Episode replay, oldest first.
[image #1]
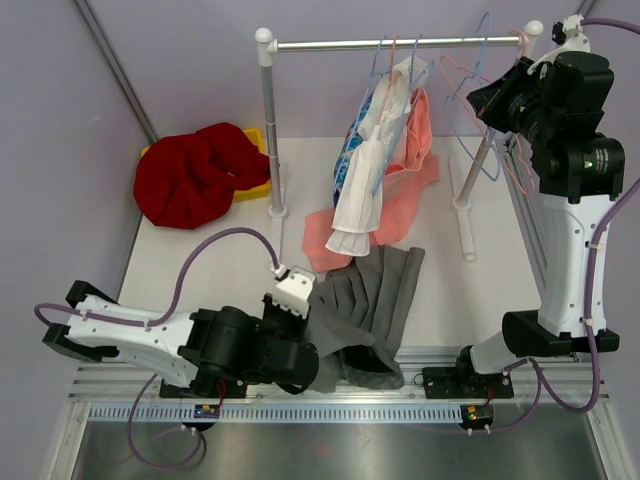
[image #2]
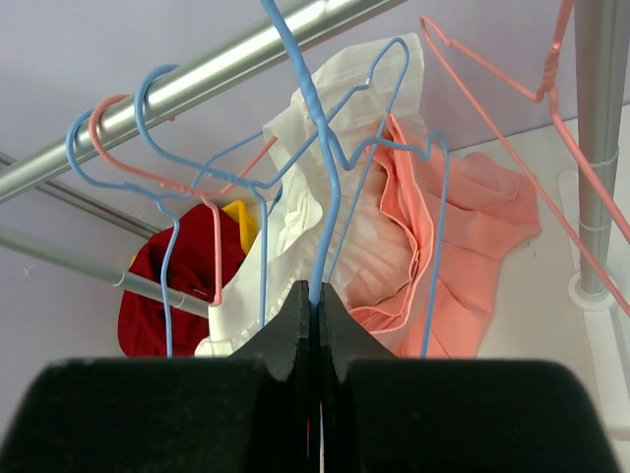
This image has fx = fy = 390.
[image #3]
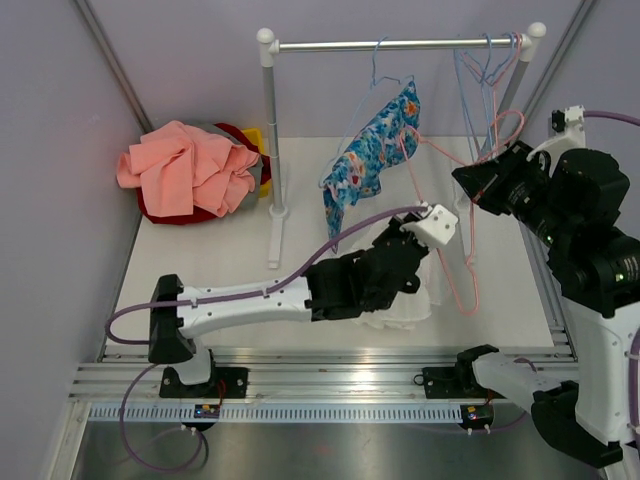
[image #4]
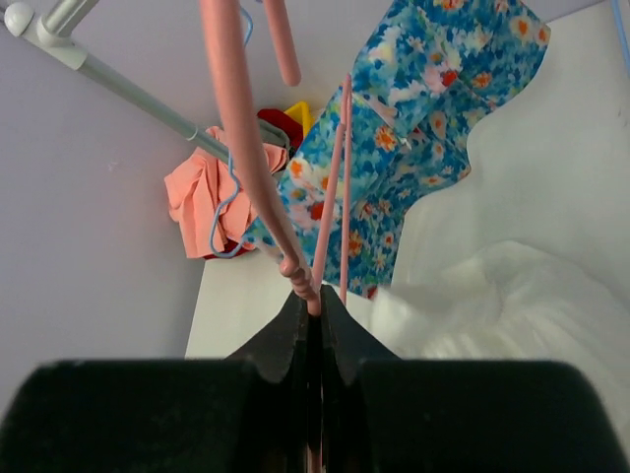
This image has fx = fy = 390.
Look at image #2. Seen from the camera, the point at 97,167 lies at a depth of 80 centimeters.
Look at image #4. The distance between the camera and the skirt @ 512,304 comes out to 52 centimeters.
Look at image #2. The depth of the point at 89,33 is 51 centimeters.
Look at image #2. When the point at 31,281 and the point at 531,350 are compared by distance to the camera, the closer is the point at 531,350.
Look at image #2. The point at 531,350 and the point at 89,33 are 74 centimeters apart.
